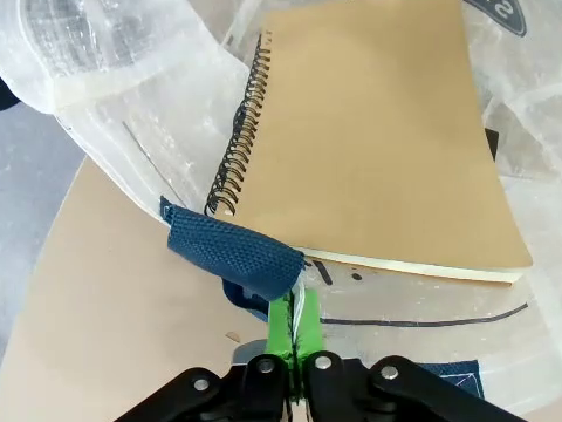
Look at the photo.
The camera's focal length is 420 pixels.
Tell me the distance from the viewpoint to the navy strap handle at (227, 250). (in centimetres)
roughly 11.7 centimetres
Nearer to camera: pixel (456, 1), or pixel (54, 329)?
pixel (456, 1)
Tell me the distance between the camera and pixel (162, 410). (in centimetres)
roughly 9.1 centimetres
Pixel (105, 403): how much farther than pixel (539, 83)? (in centimetres)
roughly 12.4 centimetres
Work out how far the navy strap handle at (227, 250) is from pixel (162, 410). (in centimetres)
roughly 4.7 centimetres
what depth is pixel (509, 88) at
(in centimetres)
roughly 24.9 centimetres
Does pixel (430, 142) lie beyond 40 centimetres of the camera?
no
Estimate the distance that separates pixel (539, 83) and pixel (105, 403). (in centimetres)
roughly 43.0 centimetres
